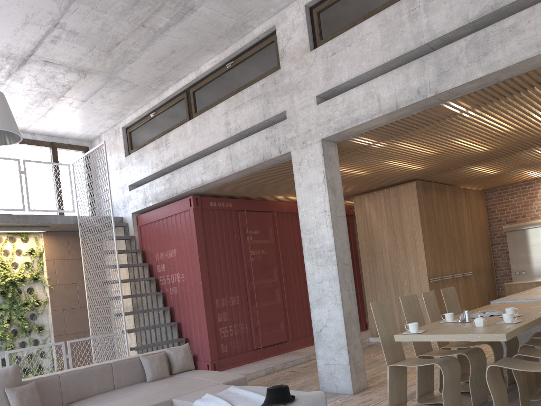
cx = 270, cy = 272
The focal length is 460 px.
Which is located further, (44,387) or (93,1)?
(93,1)

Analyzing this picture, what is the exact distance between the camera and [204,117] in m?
7.49

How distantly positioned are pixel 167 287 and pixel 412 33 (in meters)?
5.87

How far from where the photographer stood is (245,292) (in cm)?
871

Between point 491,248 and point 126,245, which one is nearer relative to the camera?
point 126,245

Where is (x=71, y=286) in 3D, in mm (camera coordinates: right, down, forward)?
(-4051, 273, 9436)

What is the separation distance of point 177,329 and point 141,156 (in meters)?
3.36

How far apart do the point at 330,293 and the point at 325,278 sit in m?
0.21

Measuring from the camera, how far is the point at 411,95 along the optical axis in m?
5.01

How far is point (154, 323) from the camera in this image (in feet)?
29.3

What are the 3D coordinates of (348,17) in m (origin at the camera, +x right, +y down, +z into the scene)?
(0.94, -3.10, 5.62)

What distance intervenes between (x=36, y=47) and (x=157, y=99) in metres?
2.32

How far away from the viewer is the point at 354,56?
17.9ft

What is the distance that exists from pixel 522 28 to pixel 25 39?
234 inches

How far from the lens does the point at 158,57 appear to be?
7.03 m

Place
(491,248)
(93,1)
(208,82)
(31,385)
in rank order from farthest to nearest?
(491,248), (208,82), (93,1), (31,385)

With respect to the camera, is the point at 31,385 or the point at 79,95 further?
the point at 79,95

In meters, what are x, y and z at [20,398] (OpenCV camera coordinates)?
(-2.48, 1.25, 4.59)

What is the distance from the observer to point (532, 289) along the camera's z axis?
747 cm

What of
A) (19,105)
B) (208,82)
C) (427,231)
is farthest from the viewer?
(427,231)

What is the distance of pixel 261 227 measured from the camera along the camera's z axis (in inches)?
360

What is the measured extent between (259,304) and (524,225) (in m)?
6.72

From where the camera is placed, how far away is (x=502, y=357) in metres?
5.21
